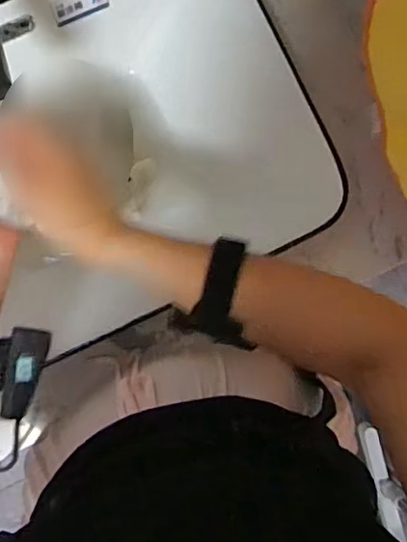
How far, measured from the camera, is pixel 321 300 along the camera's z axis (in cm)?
36.0

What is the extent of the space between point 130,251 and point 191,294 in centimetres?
5.2

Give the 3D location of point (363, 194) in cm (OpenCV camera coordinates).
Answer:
(16.2, -8.0, 57.4)

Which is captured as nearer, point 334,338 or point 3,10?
point 334,338

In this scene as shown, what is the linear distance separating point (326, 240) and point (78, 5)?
1.126 ft

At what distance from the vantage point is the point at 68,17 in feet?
1.660

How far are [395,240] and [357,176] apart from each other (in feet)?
0.250

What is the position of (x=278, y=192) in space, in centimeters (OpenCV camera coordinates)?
(7.9, -8.6, 59.1)

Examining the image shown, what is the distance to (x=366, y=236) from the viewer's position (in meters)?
0.577

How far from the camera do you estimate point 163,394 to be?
44.6 cm

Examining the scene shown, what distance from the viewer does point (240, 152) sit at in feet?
1.943

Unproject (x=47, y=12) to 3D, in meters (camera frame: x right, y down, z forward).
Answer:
(-0.153, -0.255, 0.498)

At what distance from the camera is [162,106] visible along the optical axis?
593 mm

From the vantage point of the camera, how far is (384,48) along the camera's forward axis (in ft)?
1.469

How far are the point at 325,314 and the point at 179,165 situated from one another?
31.6 cm

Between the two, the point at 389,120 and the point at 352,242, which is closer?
the point at 389,120

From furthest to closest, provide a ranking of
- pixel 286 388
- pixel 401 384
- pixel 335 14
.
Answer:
pixel 335 14, pixel 286 388, pixel 401 384

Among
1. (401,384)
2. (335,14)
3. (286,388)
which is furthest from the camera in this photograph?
(335,14)

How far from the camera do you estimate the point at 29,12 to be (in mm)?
490

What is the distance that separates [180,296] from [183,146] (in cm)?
28.3

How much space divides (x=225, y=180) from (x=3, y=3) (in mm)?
296

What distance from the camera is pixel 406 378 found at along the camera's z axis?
0.329 m
